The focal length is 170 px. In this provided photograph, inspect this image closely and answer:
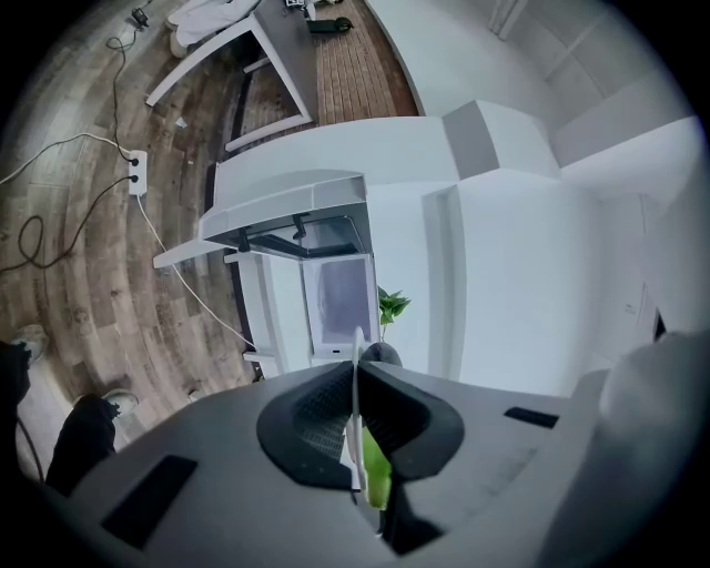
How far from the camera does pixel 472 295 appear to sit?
770 millimetres

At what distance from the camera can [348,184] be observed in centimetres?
15.2

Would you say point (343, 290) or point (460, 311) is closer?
point (343, 290)

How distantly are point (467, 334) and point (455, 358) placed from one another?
0.746 feet

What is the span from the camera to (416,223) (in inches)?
35.46

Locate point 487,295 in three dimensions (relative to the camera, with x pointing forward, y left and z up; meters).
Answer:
(0.762, -0.711, -0.070)

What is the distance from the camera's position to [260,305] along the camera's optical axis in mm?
1030

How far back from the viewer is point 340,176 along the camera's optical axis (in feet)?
0.497

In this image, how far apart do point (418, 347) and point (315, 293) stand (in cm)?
80.3

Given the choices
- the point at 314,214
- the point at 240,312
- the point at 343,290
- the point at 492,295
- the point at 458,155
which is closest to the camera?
the point at 314,214

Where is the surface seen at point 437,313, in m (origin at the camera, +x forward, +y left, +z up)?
(0.959, -0.508, -0.189)

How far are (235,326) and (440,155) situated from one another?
1.609 meters

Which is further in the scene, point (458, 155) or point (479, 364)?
point (479, 364)

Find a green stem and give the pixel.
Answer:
(376, 472)

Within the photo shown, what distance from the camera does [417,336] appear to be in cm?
98.8

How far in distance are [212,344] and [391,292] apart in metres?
1.136

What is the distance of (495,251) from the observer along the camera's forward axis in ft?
2.389

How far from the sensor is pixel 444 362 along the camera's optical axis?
998 millimetres
